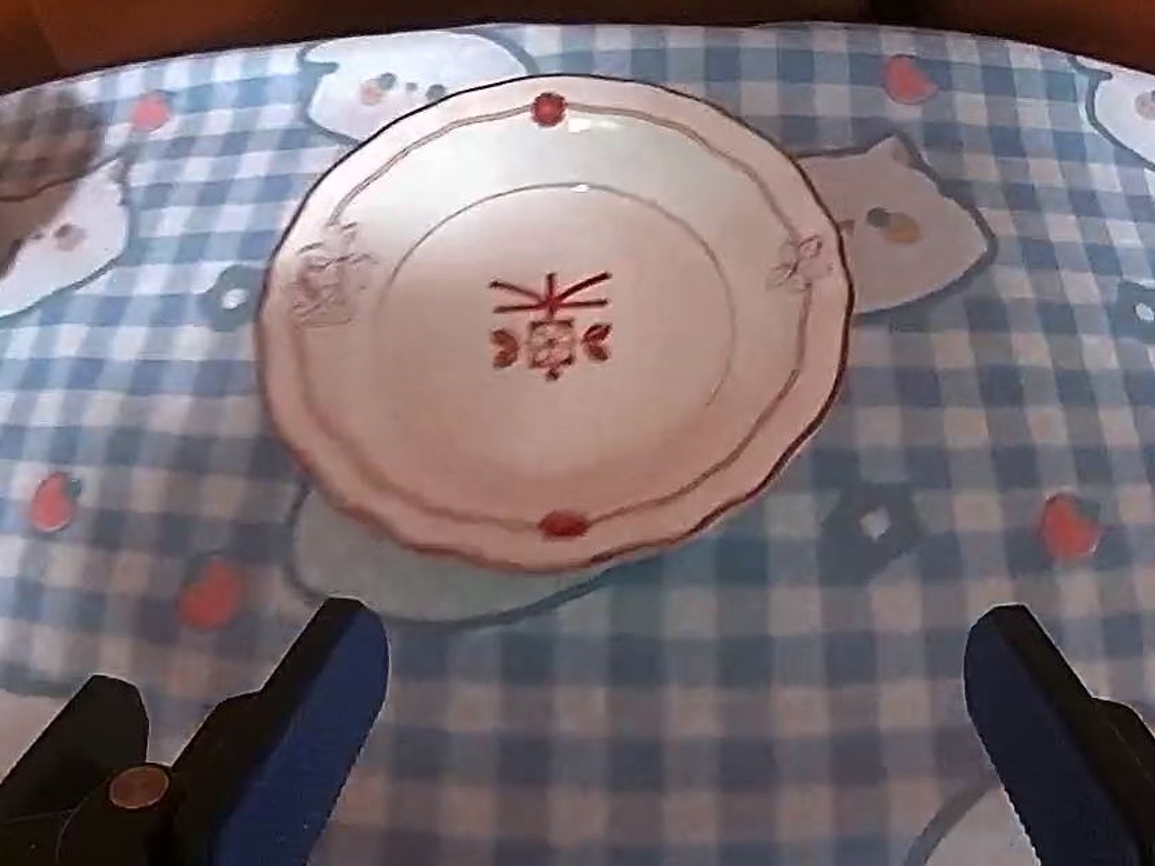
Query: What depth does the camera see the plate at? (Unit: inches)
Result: 10.4
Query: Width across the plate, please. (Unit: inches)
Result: 6.8
